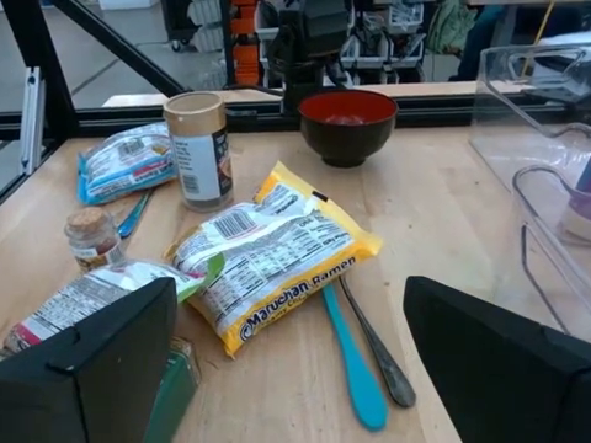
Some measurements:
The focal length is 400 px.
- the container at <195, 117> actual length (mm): 119
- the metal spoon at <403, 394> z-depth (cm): 24.5
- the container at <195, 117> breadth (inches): 2.0
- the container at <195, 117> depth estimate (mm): 361
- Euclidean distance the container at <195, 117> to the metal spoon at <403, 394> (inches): 10.8
